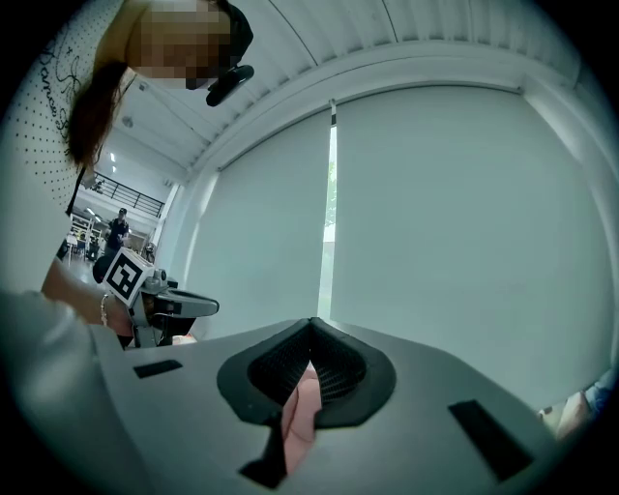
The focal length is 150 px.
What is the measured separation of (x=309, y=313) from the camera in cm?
57.1

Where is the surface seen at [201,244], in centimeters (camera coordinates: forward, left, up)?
(128.0, 110.9, 1.2)

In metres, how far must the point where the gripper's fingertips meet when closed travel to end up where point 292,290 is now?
0.560

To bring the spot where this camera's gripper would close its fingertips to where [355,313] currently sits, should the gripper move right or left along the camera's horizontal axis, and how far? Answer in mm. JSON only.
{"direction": "right", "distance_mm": 170}

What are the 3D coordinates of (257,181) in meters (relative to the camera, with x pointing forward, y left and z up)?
(1.054, 0.417, 0.503)

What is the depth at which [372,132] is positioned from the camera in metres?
0.664

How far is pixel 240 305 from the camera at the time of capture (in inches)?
30.72

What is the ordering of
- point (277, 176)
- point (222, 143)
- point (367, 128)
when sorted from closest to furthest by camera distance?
1. point (367, 128)
2. point (277, 176)
3. point (222, 143)

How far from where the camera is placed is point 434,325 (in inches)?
13.74

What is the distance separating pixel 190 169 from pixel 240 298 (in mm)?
2490

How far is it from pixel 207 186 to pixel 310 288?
1.876 metres

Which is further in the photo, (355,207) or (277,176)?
(277,176)

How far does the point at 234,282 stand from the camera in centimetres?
85.7

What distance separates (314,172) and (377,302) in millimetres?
721

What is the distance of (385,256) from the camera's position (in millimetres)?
497

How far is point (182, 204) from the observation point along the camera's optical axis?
1.640 m

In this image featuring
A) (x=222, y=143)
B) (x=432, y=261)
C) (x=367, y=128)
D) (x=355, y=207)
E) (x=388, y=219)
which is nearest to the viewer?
(x=432, y=261)

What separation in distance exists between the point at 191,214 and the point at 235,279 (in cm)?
120.2

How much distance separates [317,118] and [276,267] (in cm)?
117.7

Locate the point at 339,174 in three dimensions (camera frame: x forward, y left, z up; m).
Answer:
(0.692, -0.148, 0.360)

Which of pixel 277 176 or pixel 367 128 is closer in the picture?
pixel 367 128

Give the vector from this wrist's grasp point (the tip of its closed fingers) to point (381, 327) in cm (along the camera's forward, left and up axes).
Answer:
(32.8, -24.9, -22.9)

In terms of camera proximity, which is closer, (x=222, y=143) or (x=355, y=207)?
(x=355, y=207)

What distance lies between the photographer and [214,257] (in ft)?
3.513

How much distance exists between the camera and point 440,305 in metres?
0.359

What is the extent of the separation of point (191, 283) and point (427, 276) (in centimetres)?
181.3

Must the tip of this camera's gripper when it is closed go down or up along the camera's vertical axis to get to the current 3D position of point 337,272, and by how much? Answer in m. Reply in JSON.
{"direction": "down", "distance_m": 0.055}
